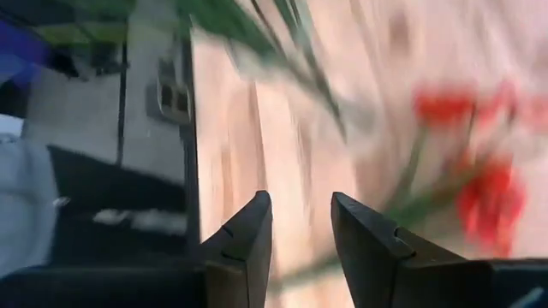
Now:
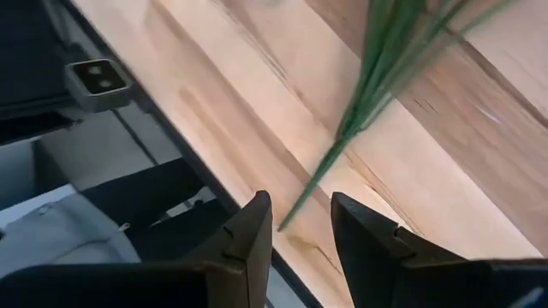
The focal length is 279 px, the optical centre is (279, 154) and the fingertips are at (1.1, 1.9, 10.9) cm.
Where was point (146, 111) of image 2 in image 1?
[184, 141]
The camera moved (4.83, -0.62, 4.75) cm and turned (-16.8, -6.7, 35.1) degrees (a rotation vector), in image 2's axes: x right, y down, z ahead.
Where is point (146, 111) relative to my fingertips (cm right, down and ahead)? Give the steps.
Same point in image 1: (184, 141)
Lens distortion: small
Corrected for the turn = (184, 141) rotated by (16.8, 6.7, -35.1) degrees = (201, 111)
Parallax in x = 201 - 146 = 55 px
Pixels from centre = 201 - 279 = -78 px
Depth = (focal length * move right - pixels from centre * move ahead) / parallax = (279 * 4.83 - (-78) * 4.75) / 55 = (1347.57 - (-370.5)) / 55 = 1718.07 / 55 = 31.2 cm
Right of the camera = (x - centre x) * depth / focal length = (146 - 279) * 31.2 / 279 = -14.9 cm
Down from the camera = (y - centre y) * depth / focal length = (111 - 154) * 31.2 / 279 = -4.8 cm
From the fingertips = (right, down, depth) - fingertips = (-14.9, -4.8, 31.2) - (1.1, 1.9, 10.9) = (-16.0, -6.7, 20.3) cm
Between the fingers? no
